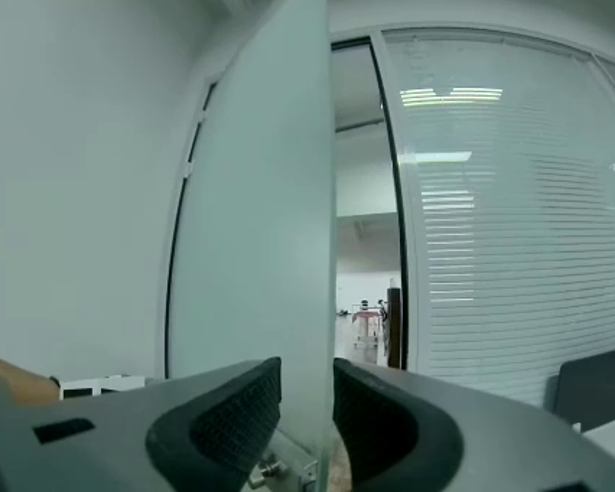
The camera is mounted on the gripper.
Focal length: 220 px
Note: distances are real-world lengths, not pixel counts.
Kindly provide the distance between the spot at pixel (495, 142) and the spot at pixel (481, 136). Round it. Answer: 5 cm.
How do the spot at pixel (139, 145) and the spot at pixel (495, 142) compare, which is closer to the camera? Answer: The spot at pixel (495, 142).
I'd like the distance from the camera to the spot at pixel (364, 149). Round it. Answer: 278 cm.
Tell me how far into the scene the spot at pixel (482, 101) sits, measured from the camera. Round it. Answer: 56 cm.
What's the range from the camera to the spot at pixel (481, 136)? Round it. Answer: 55 cm.
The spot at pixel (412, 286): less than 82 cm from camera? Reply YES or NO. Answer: YES.
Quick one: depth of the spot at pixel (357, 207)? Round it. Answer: 268 cm.
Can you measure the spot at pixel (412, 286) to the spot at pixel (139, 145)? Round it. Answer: 137 cm.
